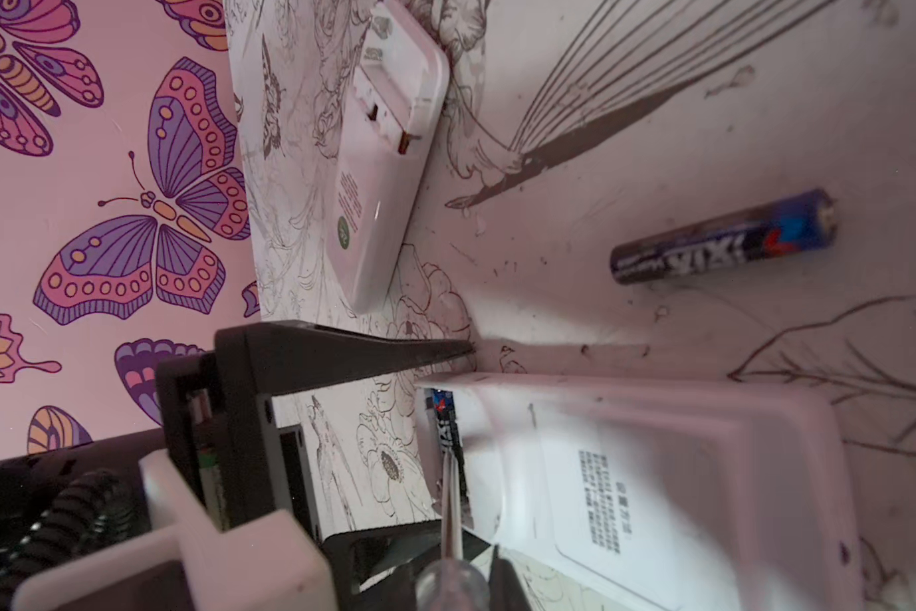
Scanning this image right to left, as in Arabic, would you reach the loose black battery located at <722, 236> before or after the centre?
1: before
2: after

1

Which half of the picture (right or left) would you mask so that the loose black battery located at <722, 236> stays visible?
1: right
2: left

2

